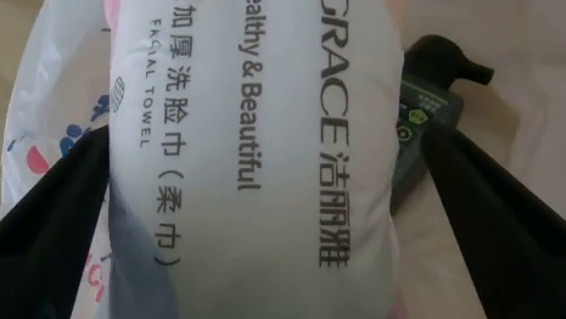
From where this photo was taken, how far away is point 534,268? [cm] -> Point 534,268 sits about 8.2 cm away.
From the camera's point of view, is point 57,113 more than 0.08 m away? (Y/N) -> Y
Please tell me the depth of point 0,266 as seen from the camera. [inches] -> 2.7 in.
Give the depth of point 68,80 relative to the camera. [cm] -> Depth: 13.6 cm.
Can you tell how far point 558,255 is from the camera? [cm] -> It's roughly 8.6 cm from the lens.
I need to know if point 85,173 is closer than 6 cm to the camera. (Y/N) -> N
